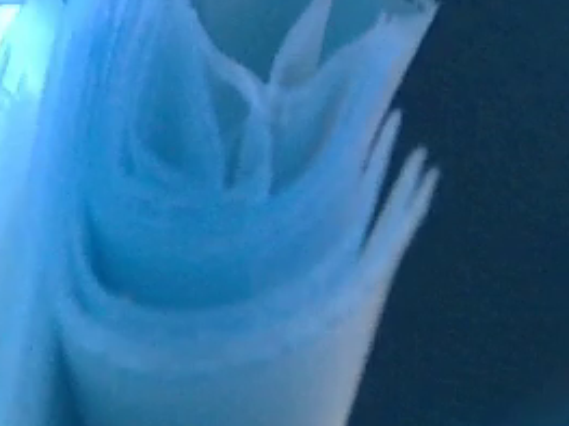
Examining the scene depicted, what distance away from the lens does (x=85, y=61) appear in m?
0.069

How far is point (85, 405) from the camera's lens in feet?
0.209

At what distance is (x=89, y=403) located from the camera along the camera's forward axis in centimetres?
6.3

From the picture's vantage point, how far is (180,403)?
0.062 meters

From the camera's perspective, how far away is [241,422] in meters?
0.064

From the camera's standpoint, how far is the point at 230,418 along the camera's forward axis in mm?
64

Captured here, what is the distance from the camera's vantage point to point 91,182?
0.222 ft
